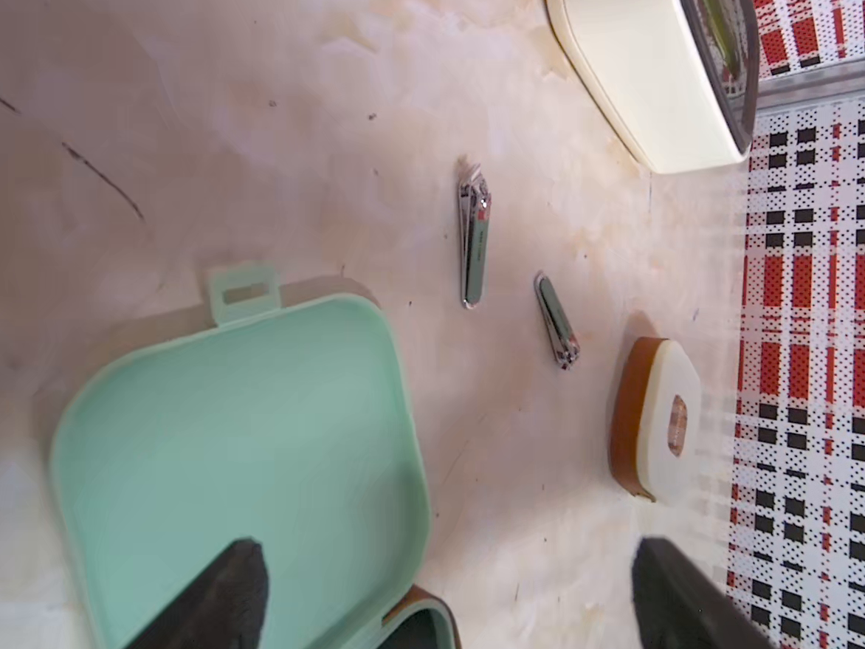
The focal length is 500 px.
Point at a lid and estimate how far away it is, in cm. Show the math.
Pixel: (240, 432)
Endpoints: (69, 542), (419, 455)
Span in the image = √((419 - 69)² + (542 - 455)²) = 361 px
Physical span ≈ 11.5 cm
Depth = focal length × physical span / span in the image = 500 × 11.5 / 361 = 15.9 cm
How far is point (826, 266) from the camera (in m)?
0.669
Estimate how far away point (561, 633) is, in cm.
30.2
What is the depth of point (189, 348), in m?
0.138
